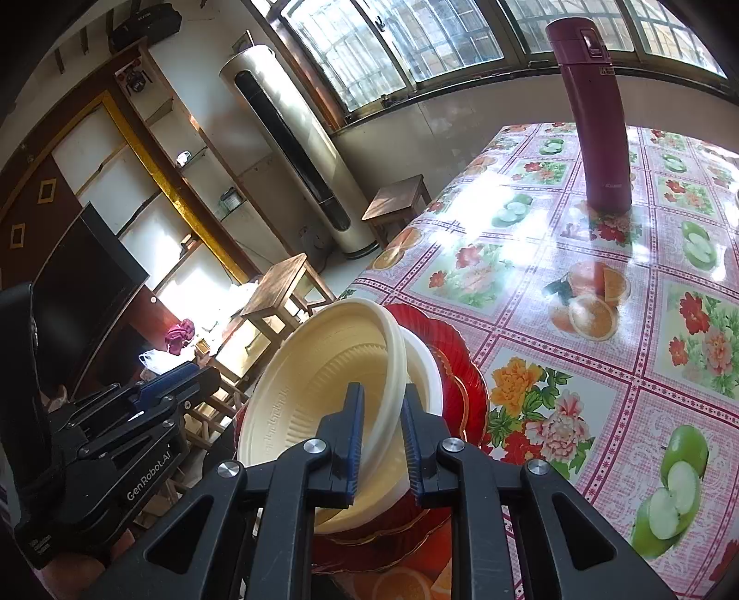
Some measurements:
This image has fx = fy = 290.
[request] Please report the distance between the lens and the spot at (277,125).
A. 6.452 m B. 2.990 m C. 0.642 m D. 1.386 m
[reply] D. 1.386 m
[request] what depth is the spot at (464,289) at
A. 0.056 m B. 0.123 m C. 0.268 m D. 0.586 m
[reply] C. 0.268 m
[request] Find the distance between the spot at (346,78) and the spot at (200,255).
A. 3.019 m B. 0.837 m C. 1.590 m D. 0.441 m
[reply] C. 1.590 m
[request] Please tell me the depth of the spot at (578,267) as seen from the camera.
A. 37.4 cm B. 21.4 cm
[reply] B. 21.4 cm
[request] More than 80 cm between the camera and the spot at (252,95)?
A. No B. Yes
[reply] B. Yes
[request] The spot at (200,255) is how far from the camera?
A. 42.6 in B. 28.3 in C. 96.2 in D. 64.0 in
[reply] D. 64.0 in
